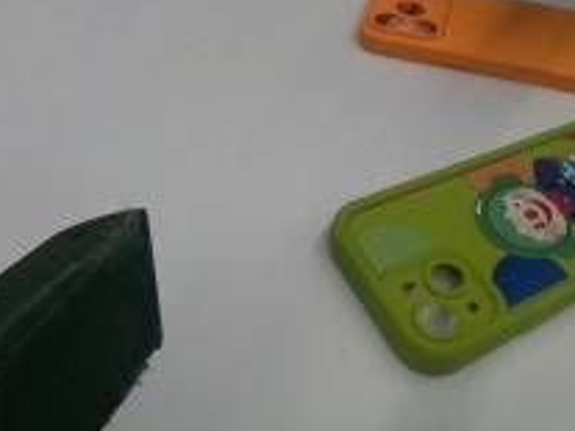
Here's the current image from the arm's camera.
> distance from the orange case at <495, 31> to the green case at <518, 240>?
0.156m.
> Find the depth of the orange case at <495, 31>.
0.326m.
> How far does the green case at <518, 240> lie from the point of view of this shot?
0.225m.
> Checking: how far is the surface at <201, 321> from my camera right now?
0.220m.
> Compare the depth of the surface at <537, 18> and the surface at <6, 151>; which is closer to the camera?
The surface at <6, 151>.
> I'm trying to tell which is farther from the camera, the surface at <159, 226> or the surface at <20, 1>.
The surface at <20, 1>.
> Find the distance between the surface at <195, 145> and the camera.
0.281m.
